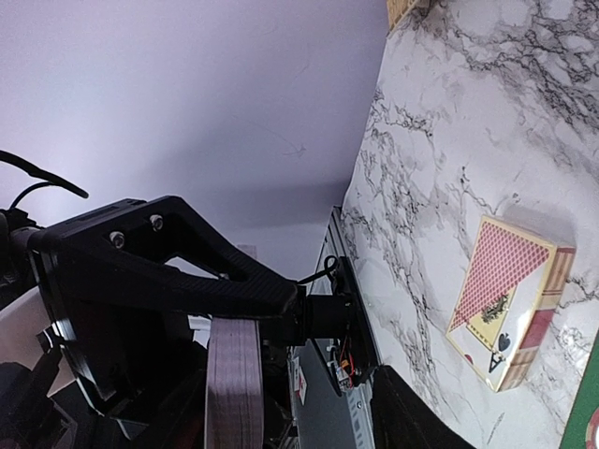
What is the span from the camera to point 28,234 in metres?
0.158

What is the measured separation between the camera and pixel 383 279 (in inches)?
14.22

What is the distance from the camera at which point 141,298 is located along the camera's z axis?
0.298 feet

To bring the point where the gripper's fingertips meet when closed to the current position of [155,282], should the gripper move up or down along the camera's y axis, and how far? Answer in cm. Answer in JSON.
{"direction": "up", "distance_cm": 3.4}

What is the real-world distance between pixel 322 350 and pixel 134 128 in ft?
1.666

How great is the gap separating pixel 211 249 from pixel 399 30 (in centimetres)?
38.2

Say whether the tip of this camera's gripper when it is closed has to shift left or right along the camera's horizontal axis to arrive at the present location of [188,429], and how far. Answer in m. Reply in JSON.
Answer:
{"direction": "left", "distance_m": 0.027}

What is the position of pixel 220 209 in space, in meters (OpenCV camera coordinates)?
(-0.136, -0.025, 0.604)

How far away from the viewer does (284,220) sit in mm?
628

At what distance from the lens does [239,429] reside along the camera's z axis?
70mm

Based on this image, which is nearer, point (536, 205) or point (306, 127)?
point (536, 205)

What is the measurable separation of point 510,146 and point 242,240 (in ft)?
1.790

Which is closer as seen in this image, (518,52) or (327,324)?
(518,52)

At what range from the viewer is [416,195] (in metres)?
0.302

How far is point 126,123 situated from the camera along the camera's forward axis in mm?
475

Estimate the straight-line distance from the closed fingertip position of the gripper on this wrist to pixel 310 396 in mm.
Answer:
609

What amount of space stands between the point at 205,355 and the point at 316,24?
43.6cm

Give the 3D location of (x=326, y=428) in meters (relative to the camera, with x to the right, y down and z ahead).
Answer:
(0.060, 0.359, 0.480)

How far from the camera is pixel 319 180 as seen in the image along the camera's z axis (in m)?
0.574

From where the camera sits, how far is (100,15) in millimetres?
353

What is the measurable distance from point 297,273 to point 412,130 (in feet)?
1.562

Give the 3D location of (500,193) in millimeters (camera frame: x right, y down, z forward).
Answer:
(141, -20, 187)

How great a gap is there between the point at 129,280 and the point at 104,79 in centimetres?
48.2

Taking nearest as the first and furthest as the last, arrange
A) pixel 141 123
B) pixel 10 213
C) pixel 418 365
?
pixel 10 213 < pixel 418 365 < pixel 141 123

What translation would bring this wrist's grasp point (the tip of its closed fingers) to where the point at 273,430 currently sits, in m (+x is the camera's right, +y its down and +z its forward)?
(-0.009, 0.035, 0.021)

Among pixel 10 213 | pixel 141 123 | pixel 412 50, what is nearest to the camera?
pixel 10 213

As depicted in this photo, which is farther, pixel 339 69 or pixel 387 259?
pixel 339 69
